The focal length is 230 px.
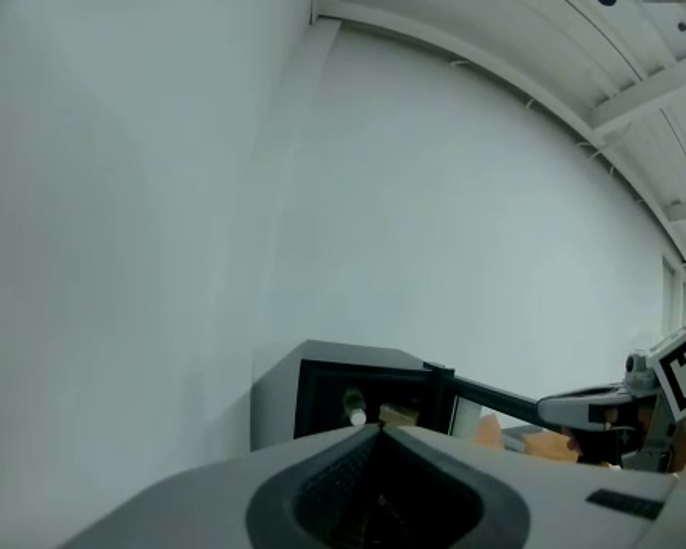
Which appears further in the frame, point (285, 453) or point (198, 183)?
point (198, 183)

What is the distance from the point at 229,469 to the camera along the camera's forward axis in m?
0.059

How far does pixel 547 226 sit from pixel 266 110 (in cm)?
154.6

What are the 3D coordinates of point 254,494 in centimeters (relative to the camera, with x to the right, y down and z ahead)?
(-2.7, 5.9, 4.6)

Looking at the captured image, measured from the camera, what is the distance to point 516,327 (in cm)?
95.3

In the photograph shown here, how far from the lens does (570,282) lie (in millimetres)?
1034

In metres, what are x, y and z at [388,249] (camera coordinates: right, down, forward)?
(0.181, -0.102, 0.931)

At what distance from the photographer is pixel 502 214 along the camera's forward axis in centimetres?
102.4

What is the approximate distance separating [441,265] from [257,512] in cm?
101.7

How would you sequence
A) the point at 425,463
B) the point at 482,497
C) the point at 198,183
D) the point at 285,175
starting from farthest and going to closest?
the point at 285,175 > the point at 198,183 > the point at 425,463 > the point at 482,497

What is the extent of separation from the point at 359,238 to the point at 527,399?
2.510 feet

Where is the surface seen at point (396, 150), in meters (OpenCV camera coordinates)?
(0.225, -0.564, 0.996)

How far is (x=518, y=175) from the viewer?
3.524ft

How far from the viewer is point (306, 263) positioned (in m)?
0.884

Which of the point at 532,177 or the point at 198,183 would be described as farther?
the point at 532,177

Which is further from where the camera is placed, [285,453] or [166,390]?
[166,390]

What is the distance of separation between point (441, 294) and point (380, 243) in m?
0.335

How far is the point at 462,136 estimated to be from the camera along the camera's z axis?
105.8 centimetres

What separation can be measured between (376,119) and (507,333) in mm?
1198

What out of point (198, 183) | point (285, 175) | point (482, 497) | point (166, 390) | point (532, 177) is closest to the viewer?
point (482, 497)

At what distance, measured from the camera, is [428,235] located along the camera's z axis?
3.149 ft

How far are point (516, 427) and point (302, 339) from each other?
119.1 cm

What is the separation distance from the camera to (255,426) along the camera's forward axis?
768mm
